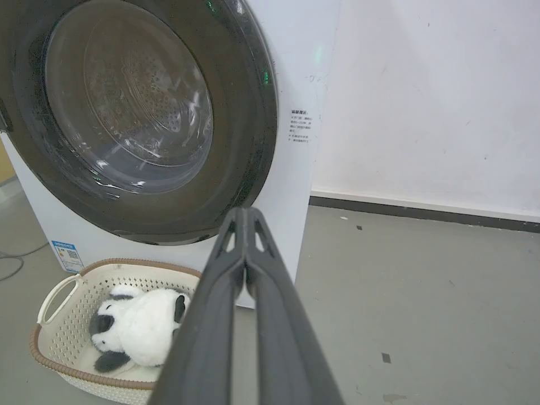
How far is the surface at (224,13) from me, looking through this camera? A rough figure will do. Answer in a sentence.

The z-distance from the camera to the surface at (224,13) is 0.30 metres.

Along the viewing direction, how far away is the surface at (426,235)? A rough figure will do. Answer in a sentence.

The picture puts the surface at (426,235) at a depth of 0.97 metres.

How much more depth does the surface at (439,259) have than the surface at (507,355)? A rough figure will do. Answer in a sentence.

Subtracting the depth of the surface at (507,355) from that of the surface at (439,259) gives 0.24 metres.

